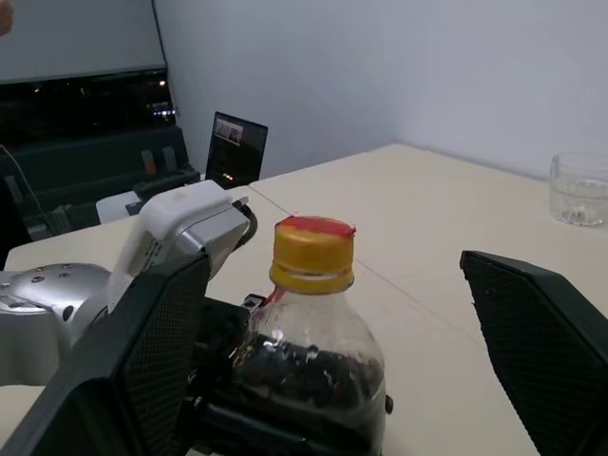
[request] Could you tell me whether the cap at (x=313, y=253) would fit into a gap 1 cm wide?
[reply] No
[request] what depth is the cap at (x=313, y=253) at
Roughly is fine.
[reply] 12 cm
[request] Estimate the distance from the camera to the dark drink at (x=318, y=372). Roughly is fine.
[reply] 13 cm
